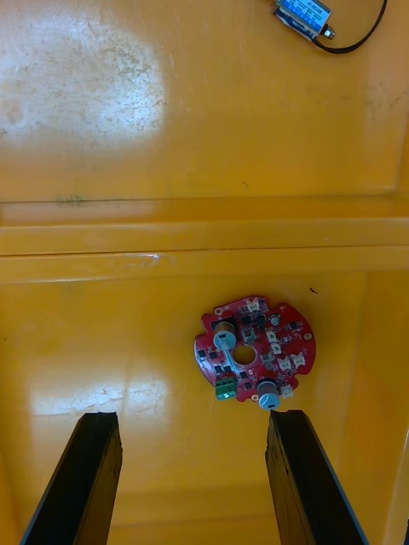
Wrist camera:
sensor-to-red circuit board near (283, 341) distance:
25.2 cm
